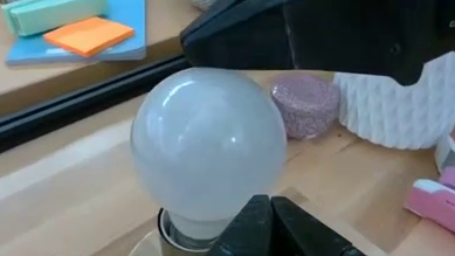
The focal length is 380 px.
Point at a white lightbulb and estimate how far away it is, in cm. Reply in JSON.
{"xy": [208, 128], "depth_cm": 12.4}
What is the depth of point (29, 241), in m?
0.260
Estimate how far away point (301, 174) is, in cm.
31.8
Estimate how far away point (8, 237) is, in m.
0.261
